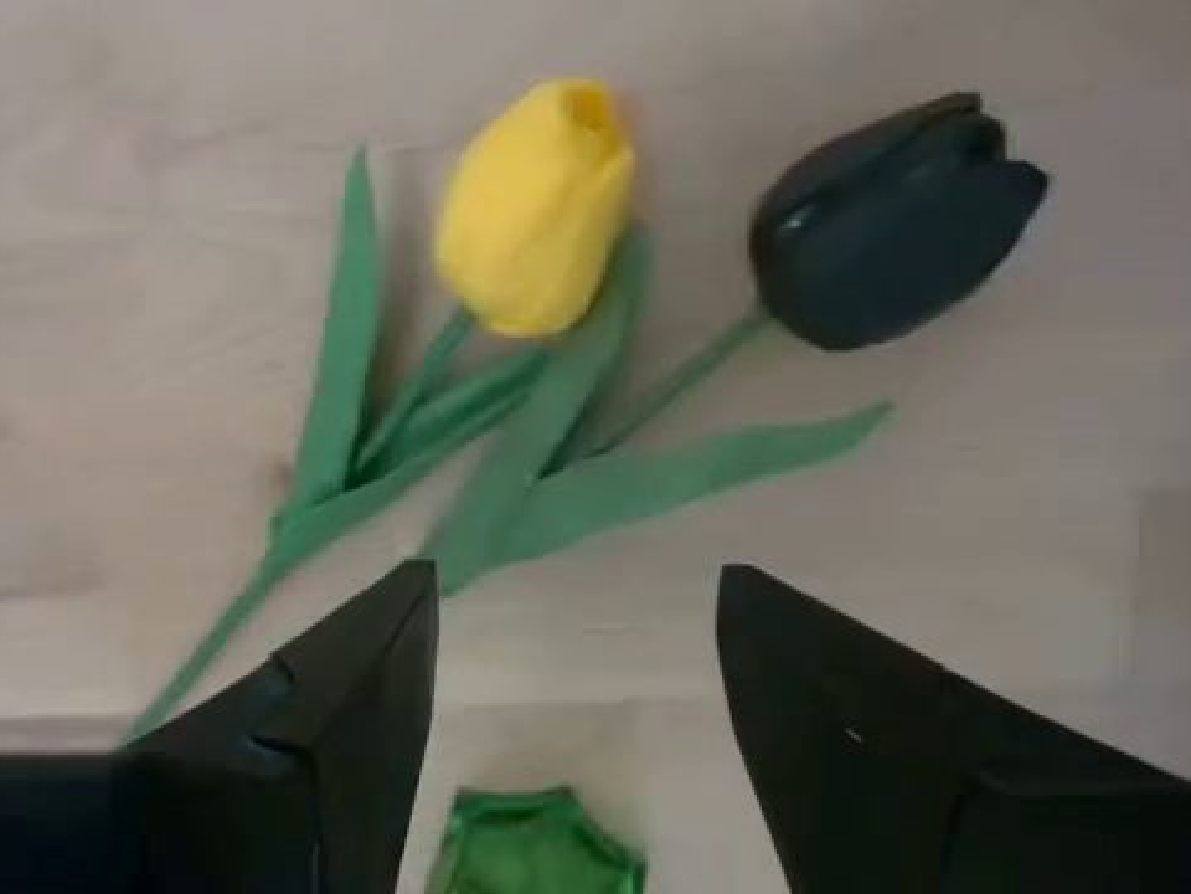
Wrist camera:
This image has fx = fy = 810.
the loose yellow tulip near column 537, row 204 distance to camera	13.6 cm
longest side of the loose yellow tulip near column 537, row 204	4.7 cm
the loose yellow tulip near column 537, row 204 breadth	3.1 cm
